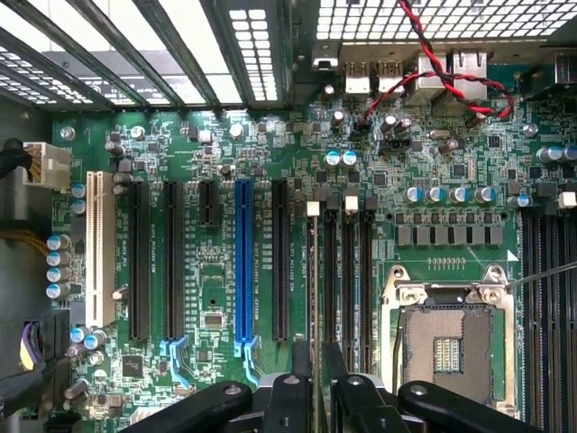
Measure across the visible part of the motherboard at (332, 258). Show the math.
Actual size ≈ 26.8 cm
Edges: (58, 269), (523, 252)
Apparent size = √((523 - 58)² + (269 - 252)²) = 465 px
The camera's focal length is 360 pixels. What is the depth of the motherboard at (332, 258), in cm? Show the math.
Distance = focal length × actual size / apparent size = 360 × 26.8 / 465 = 20.7 cm
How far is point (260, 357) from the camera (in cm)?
20.5
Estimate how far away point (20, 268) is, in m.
0.19
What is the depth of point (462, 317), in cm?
20.2
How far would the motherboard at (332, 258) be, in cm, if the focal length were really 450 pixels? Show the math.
Distance = focal length × actual size / apparent size = 450 × 26.8 / 465 = 25.9 cm
